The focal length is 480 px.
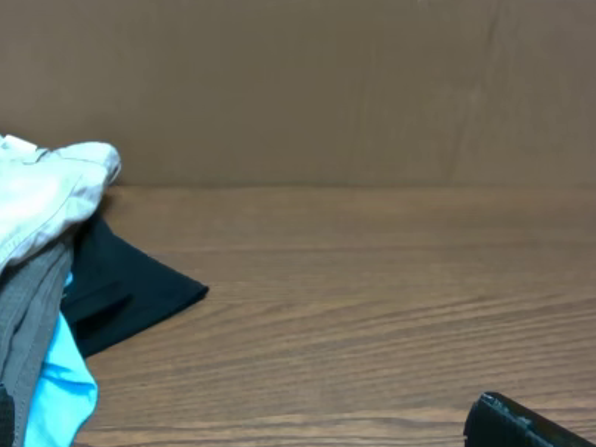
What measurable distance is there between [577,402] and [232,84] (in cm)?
44.6

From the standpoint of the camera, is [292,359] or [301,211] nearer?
[292,359]

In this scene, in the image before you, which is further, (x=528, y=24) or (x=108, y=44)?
(x=528, y=24)

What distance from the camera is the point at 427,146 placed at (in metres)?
0.66

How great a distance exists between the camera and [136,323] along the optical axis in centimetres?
35.9

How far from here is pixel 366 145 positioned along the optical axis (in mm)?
636

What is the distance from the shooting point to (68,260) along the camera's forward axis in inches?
14.79

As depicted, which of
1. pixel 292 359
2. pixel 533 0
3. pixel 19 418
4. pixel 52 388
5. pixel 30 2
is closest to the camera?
pixel 19 418

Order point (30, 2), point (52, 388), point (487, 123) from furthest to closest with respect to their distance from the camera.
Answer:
point (487, 123) → point (30, 2) → point (52, 388)

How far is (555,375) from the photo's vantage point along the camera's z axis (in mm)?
370

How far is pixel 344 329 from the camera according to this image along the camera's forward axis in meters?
0.39

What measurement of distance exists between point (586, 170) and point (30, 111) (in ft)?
2.44

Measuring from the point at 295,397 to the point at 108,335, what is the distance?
14.5cm

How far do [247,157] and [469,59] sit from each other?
0.960 ft

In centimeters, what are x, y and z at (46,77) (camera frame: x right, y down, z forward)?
(-28.0, -16.3, 51.0)

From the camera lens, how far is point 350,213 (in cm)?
58.6

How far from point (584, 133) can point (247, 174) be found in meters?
0.46

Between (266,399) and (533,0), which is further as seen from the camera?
(533,0)

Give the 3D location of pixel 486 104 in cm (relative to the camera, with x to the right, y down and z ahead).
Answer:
(23.6, -15.1, 64.2)

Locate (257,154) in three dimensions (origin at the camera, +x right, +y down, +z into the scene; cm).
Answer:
(-5.3, -8.7, 61.0)

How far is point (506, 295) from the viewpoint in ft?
1.50

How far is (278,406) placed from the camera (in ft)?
1.02

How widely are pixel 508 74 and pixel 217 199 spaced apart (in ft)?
1.28
